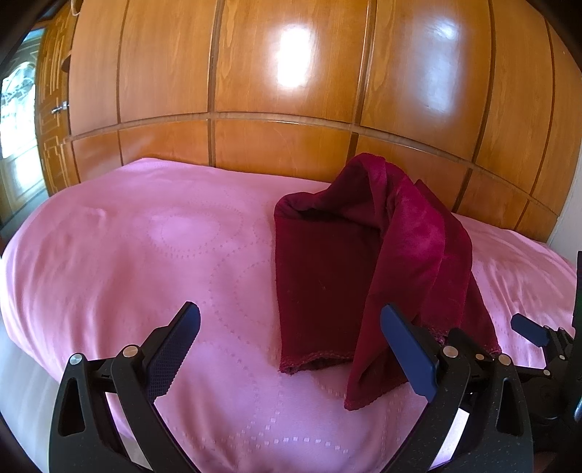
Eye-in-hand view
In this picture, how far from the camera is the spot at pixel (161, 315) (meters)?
Approx. 0.202 m
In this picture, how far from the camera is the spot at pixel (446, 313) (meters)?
Approx. 0.193 m
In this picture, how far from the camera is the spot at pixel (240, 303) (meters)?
Approx. 0.231 m
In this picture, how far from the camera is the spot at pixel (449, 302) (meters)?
Approx. 0.206 m
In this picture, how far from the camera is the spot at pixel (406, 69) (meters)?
Approx. 0.387 m
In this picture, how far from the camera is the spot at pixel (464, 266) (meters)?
Approx. 0.274 m
